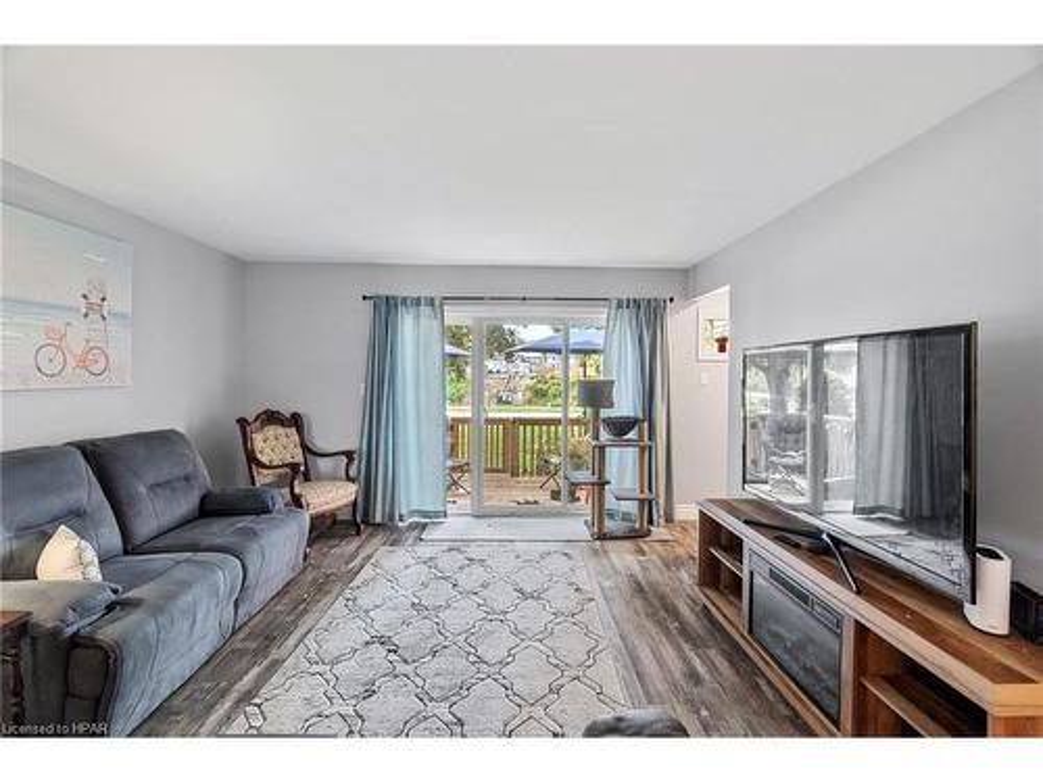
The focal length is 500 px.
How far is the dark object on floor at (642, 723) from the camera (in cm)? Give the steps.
Endpoints: (581, 733), (688, 732)
Real size ≈ 21.2 cm
Size in the image = sqrt((688 - 581)^2 + (733 - 732)^2) = 107 px
Distance from the camera = focal length * real size / size in the image = 500 * 21.2 / 107 = 99.1 cm
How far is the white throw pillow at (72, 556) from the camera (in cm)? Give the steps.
Endpoints: (34, 569), (101, 570)
Real size ≈ 27.1 cm
Size in the image = sqrt((101 - 34)^2 + (570 - 569)^2) = 67 px
Distance from the camera = focal length * real size / size in the image = 500 * 27.1 / 67 = 202.2 cm
